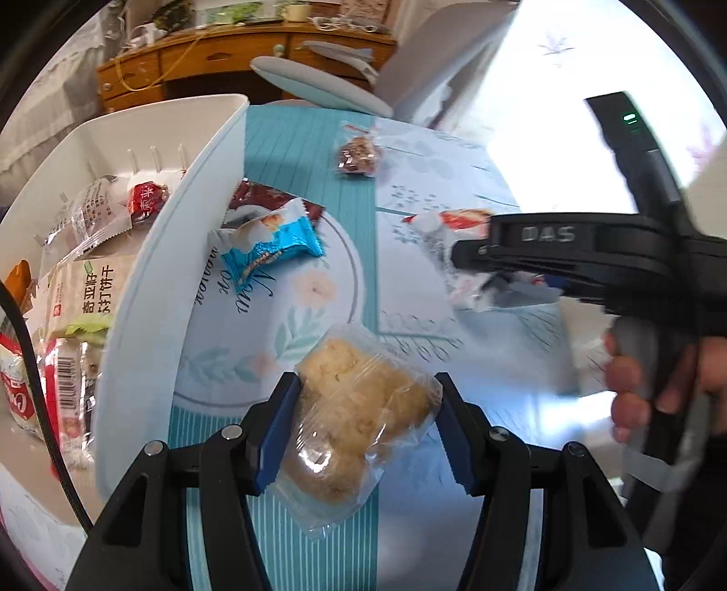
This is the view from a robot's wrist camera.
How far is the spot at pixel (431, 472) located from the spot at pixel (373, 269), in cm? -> 16.0
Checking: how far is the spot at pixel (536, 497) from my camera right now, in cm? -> 16.4
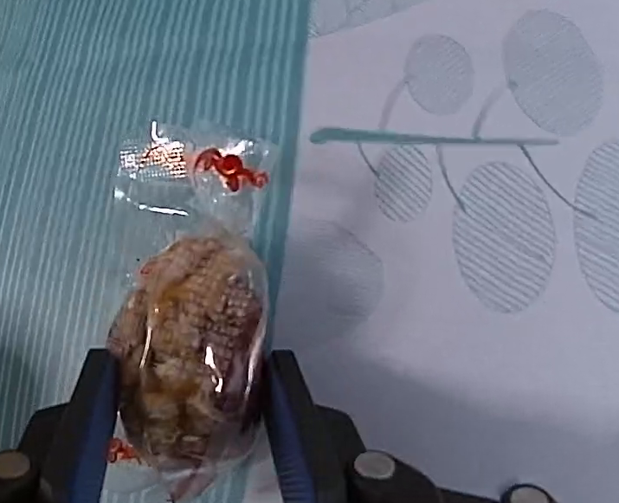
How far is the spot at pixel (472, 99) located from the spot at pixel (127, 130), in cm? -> 10.5
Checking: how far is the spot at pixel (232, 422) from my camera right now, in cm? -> 10.9
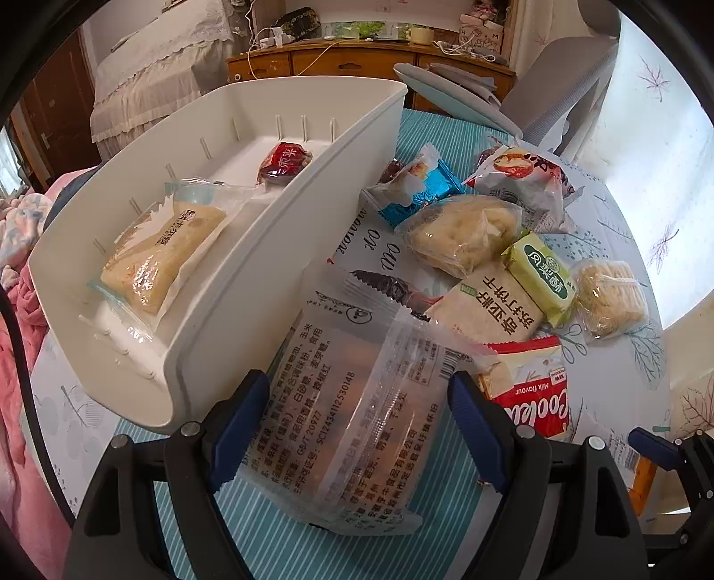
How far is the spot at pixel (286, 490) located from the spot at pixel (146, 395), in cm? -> 8.0
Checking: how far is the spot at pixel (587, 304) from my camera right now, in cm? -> 15.5
